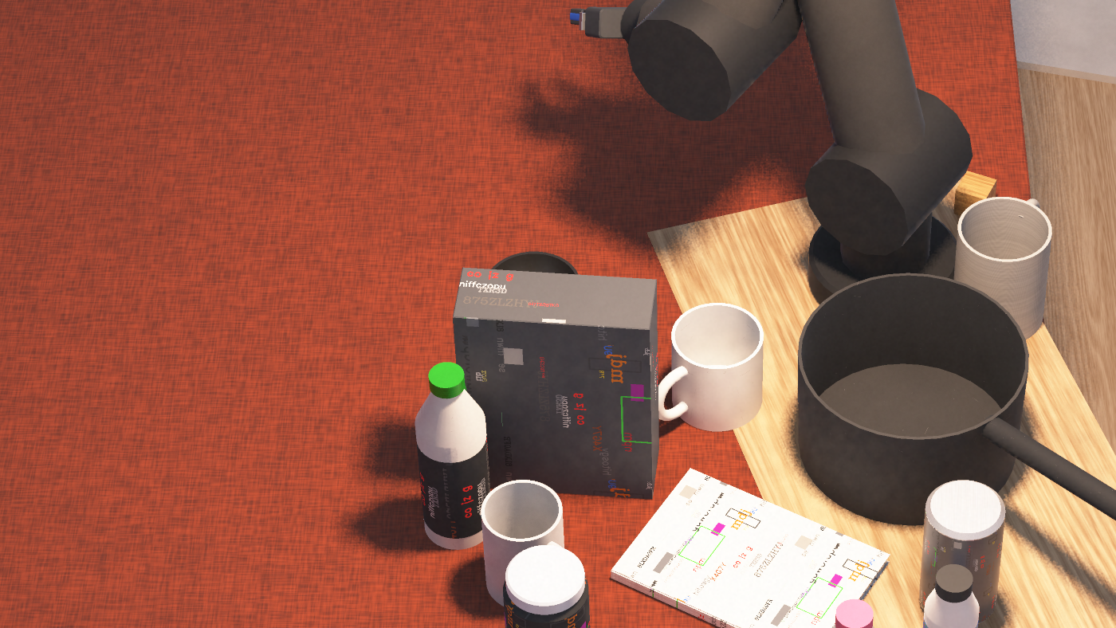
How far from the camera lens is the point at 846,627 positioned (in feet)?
8.496

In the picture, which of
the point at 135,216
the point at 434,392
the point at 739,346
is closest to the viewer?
the point at 434,392

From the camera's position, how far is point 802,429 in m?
2.877

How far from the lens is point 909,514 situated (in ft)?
9.324

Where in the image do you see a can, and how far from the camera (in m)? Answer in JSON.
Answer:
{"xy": [964, 539], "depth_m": 2.685}

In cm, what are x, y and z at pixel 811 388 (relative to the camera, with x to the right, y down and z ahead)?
(21.9, 6.4, 281.4)

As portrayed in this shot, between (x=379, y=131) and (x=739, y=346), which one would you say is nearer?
(x=739, y=346)

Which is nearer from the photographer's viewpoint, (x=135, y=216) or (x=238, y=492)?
(x=238, y=492)

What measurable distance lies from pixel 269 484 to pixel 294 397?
10.7 cm

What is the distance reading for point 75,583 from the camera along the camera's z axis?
9.311 feet

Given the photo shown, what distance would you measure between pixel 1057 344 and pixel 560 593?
1601 millimetres

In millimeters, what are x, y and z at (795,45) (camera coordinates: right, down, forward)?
(240, -272, 3304)

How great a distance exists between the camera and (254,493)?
2.904 meters

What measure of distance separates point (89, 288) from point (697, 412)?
60.2 centimetres

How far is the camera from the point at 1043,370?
2977 millimetres

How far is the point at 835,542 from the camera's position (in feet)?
9.280

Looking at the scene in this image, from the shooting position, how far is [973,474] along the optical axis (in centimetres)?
282.2

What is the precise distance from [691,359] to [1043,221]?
0.343 m
